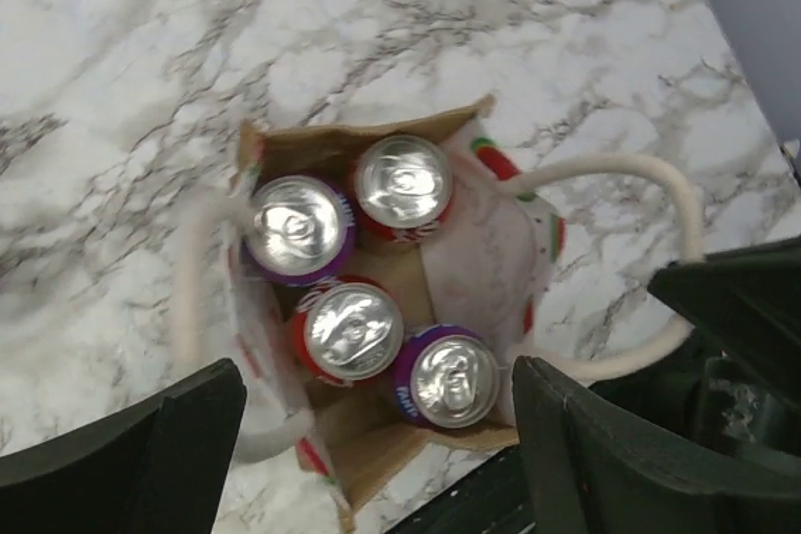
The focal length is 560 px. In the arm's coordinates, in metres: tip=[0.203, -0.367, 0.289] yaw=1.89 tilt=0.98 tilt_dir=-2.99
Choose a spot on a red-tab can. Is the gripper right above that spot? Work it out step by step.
Red-tab can: at (346, 322)
Spot straight below the gripper: (317, 358)
Gap right in the picture ≈ 0.016 m
Gap up in the picture ≈ 0.019 m
Picture right, in the arm's axes = (cos(yaw), sin(yaw)) = (cos(1.89), sin(1.89)) = (-0.314, 0.949)
Picture up, in the arm's axes = (-sin(yaw), cos(yaw)) = (-0.949, -0.314)
Move = gap right × picture right + gap up × picture up = 0.016 × (-0.314, 0.949) + 0.019 × (-0.949, -0.314) = (-0.023, 0.009) m
Target = tip + move = (0.203, -0.367) + (-0.023, 0.009) = (0.180, -0.358) m
Distance to move = √((-0.023)² + 0.009²) = 0.025 m
Lined up (within 0.02 m)? 0.025 ≥ 0.02, so no
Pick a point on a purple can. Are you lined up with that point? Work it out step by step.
Purple can: at (447, 379)
Spot straight below the gripper: (317, 358)
Gap right in the picture ≈ 0.075 m
Gap up in the picture ≈ -0.013 m
Picture right, in the arm's axes = (cos(yaw), sin(yaw)) = (cos(1.89), sin(1.89)) = (-0.314, 0.949)
Picture up, in the arm's axes = (-sin(yaw), cos(yaw)) = (-0.949, -0.314)
Move = gap right × picture right + gap up × picture up = 0.075 × (-0.314, 0.949) + (-0.013) × (-0.949, -0.314) = (-0.011, 0.075) m
Target = tip + move = (0.203, -0.367) + (-0.011, 0.075) = (0.192, -0.292) m
Distance to move = √((-0.011)² + 0.075²) = 0.076 m
Lined up (within 0.02 m)? 0.076 ≥ 0.02, so no
